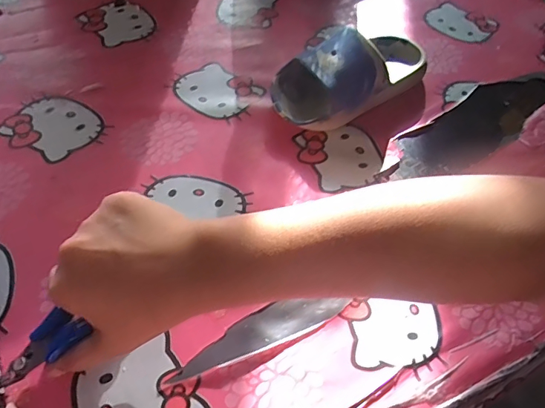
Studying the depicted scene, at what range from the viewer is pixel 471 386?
0.304m

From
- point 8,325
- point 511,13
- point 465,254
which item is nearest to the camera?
point 465,254

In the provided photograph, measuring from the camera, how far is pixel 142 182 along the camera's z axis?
0.387m

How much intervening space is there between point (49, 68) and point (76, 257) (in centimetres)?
29.7

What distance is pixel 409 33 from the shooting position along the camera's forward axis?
1.835 ft

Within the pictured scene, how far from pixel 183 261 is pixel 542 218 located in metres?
0.183

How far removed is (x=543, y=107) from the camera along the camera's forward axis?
48.8 cm

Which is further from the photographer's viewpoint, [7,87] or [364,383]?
[7,87]

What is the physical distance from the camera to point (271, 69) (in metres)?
0.483

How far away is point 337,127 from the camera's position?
1.384 ft

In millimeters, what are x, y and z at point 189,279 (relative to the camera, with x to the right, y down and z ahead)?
(-45, 41, 246)

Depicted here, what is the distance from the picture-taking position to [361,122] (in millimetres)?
440

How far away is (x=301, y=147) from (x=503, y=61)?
0.291m

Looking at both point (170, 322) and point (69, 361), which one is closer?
point (170, 322)

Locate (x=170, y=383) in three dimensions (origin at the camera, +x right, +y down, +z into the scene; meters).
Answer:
(-0.066, 0.116, 0.293)

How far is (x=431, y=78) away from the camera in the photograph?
1.629 ft

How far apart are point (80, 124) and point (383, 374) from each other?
13.23 inches

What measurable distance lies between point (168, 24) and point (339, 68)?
0.730 feet

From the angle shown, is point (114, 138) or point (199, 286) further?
point (114, 138)

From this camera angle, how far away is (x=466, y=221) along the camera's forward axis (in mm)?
228

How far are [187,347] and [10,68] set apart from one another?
34.8 centimetres

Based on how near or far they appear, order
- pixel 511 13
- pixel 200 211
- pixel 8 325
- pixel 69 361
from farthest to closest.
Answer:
pixel 511 13 > pixel 200 211 > pixel 8 325 > pixel 69 361

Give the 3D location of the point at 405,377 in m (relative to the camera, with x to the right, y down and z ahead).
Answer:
(0.089, 0.116, 0.304)
